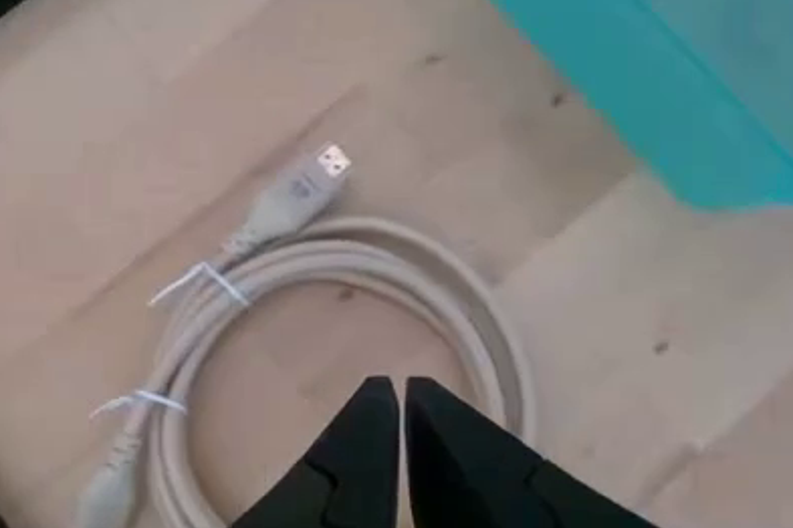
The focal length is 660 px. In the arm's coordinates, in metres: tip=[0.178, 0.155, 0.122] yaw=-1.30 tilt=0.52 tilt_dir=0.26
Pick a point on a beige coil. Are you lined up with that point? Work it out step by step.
Beige coil: pixel (329, 347)
Spot straight below the gripper: (360, 397)
Error right in the image ~ -0.012 m
Error up in the image ~ 0.018 m
Image right, in the arm's axes = (cos(yaw), sin(yaw)) = (cos(-1.30), sin(-1.30)) = (0.267, -0.964)
Image up, in the arm's axes = (-sin(yaw), cos(yaw)) = (0.964, 0.267)
Move = error right * image right + error up * image up = -0.012 * (0.267, -0.964) + 0.018 * (0.964, 0.267) = (0.014, 0.016) m
Goal = tip + move = (0.178, 0.155) + (0.014, 0.016) = (0.192, 0.171) m
Length of the move = sqrt(0.014**2 + 0.016**2) = 0.021 m
Lined up (within 0.02 m)? 0.021 >= 0.02, so no
